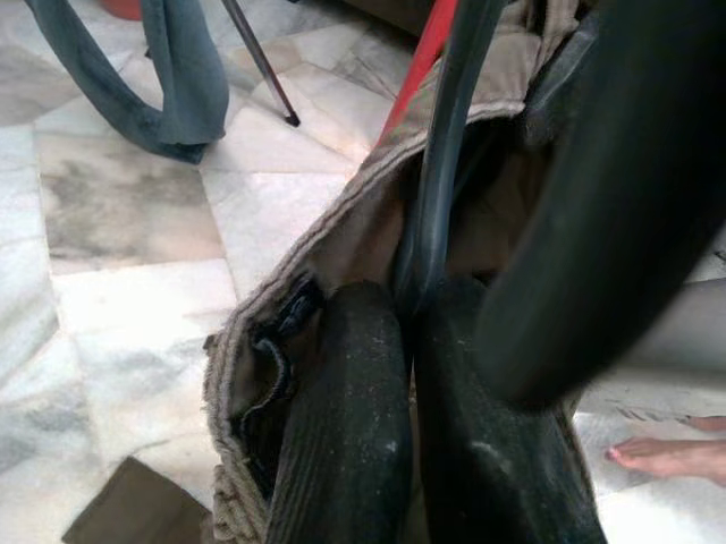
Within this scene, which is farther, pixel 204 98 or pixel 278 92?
pixel 278 92

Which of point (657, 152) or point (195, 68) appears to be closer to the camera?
point (657, 152)

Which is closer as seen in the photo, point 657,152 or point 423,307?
point 657,152

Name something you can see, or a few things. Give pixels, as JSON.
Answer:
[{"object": "thin black hanger", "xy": [437, 170]}]

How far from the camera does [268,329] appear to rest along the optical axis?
8.9cm

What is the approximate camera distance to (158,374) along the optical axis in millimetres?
800

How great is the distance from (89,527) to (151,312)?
35.5cm

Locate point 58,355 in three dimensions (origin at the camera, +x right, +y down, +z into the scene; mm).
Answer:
(-536, 159, 786)

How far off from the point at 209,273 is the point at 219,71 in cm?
37.8

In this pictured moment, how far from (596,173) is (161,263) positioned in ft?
3.126

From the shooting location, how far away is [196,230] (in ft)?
3.103

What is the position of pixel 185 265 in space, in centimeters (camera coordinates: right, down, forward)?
(-35.9, 0.1, 90.5)

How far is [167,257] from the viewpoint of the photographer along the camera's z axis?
2.972ft

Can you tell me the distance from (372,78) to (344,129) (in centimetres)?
22.5

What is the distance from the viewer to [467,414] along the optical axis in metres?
0.068

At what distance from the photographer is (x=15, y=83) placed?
1.021 m

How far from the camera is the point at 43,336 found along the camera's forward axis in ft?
2.613

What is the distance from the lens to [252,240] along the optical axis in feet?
3.149
